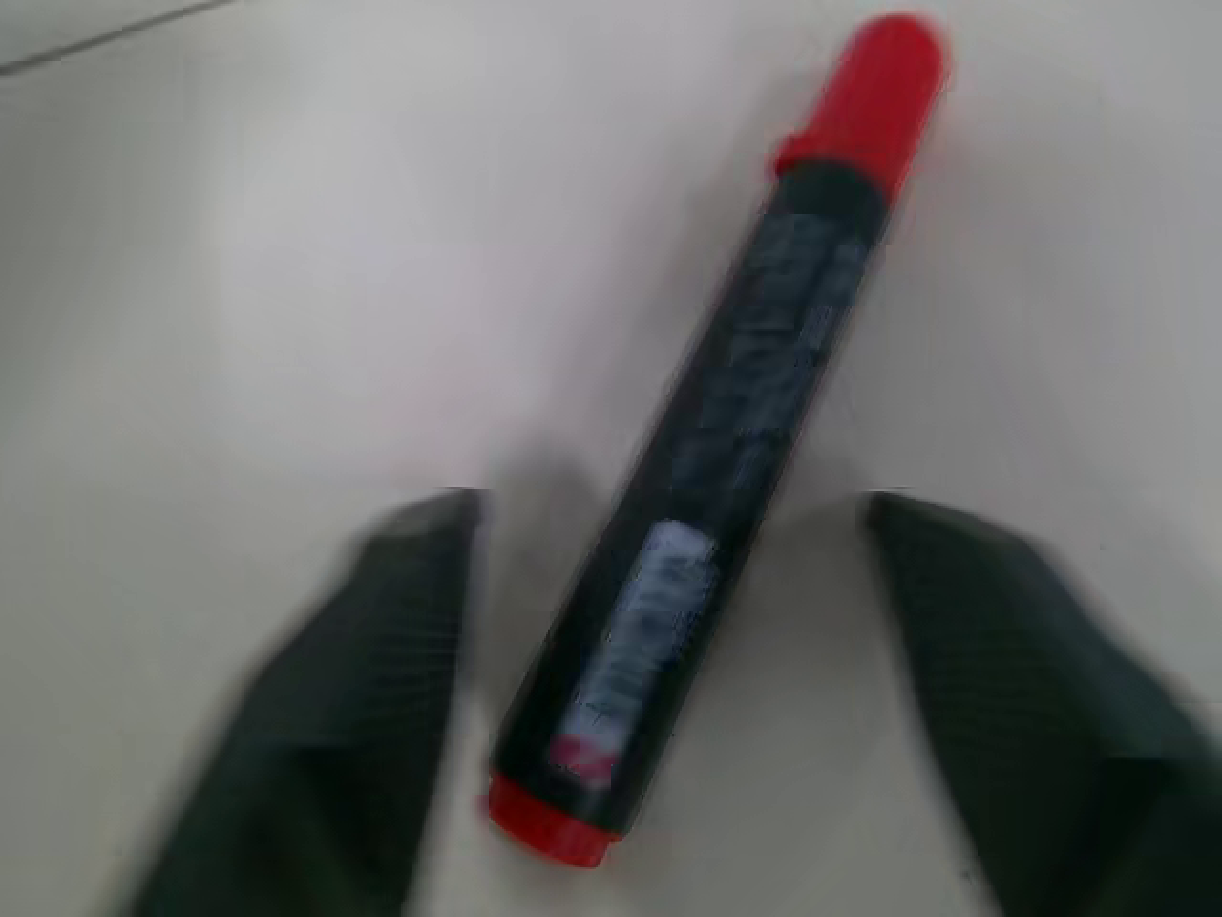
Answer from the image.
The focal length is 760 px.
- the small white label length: 3.1 centimetres
